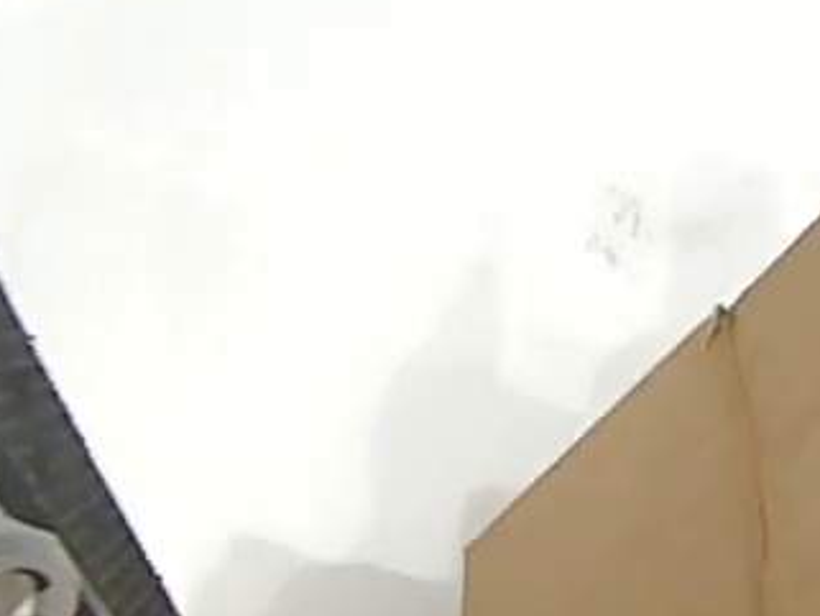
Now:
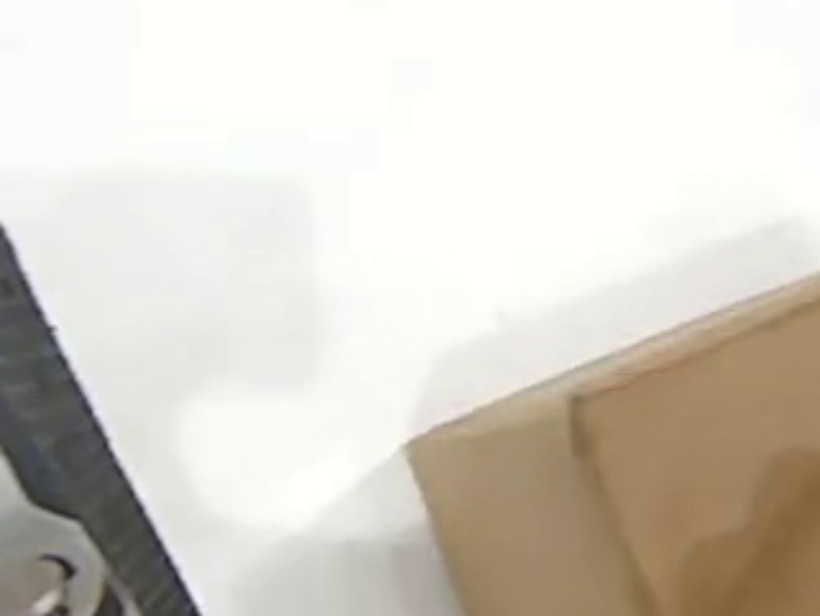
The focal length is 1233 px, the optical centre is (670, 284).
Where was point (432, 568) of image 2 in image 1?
out of view
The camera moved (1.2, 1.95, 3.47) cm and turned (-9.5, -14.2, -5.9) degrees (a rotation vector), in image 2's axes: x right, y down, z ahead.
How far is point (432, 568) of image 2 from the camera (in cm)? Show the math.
Match in image 1: out of view, so can't triangulate
Depth ≈ 19.8 cm
